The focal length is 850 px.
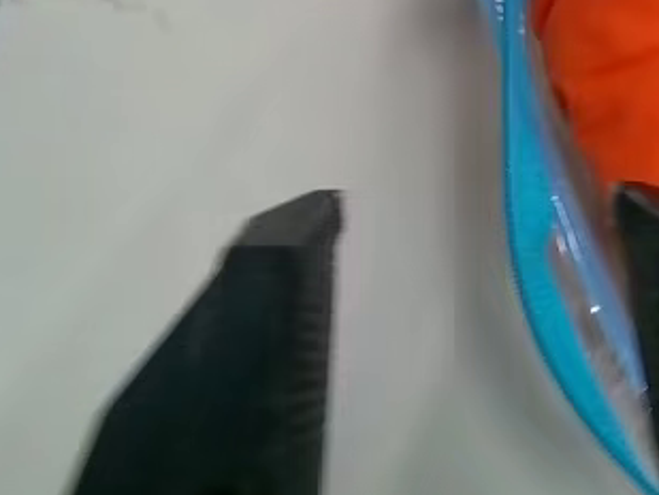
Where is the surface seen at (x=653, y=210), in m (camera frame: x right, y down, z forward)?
(0.034, -0.004, 0.084)

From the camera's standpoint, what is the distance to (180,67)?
235mm

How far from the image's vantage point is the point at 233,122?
0.222 meters

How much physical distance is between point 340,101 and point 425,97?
2.3cm

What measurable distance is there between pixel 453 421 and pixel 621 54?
8.3 cm

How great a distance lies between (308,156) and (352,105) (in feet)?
0.068

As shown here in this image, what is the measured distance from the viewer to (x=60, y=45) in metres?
0.242

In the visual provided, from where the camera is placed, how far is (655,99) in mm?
163

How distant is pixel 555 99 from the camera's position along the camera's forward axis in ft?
0.584

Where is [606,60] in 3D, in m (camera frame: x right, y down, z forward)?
(0.059, -0.039, 0.170)

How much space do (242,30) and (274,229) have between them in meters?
0.168

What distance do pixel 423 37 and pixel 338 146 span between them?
0.046m

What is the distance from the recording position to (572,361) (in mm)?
168

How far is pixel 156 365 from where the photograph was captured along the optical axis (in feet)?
0.235

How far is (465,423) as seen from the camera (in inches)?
6.68

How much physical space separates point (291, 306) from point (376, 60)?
0.548ft

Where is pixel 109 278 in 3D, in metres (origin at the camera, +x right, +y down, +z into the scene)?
(-0.049, 0.006, 0.198)

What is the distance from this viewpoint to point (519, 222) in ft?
0.577
